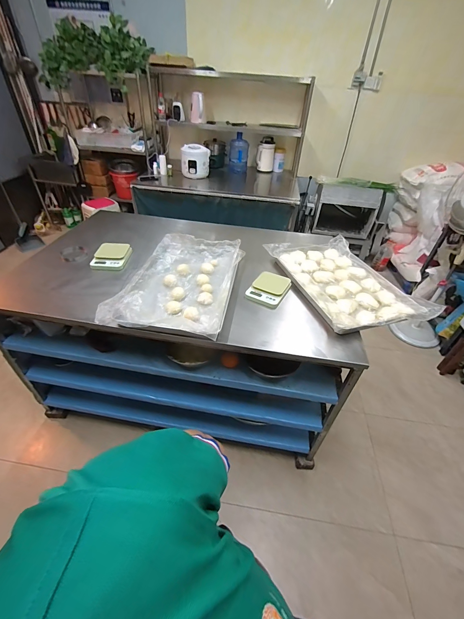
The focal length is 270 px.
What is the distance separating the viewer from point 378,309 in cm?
111.9

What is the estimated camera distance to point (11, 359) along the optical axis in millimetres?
1365

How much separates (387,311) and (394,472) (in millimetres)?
1078

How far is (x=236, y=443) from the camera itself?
152.8 centimetres

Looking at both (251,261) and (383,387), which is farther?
(383,387)

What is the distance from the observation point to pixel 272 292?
1.180 m

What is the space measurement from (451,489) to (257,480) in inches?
42.02

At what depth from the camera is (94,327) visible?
3.496ft

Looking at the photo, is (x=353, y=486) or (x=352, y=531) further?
(x=353, y=486)

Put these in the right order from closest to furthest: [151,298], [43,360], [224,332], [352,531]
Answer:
[224,332], [151,298], [352,531], [43,360]

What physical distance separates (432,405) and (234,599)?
2126mm

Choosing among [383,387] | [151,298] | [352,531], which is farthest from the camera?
[383,387]

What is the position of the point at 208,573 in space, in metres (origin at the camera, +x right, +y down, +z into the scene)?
(-0.015, 0.161, 0.166)

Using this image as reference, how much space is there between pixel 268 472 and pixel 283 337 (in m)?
0.894

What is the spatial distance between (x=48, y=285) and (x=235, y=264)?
2.933ft

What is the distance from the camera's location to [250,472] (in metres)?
1.454

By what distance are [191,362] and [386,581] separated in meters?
1.235

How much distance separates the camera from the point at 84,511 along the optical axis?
154 mm

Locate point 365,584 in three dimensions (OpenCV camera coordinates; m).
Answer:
(0.564, 1.164, 1.150)

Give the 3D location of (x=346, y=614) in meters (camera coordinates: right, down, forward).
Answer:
(0.465, 1.236, 1.103)

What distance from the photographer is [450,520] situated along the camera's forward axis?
138.2 centimetres

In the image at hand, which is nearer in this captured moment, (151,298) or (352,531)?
(151,298)

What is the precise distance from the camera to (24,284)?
126.4 cm
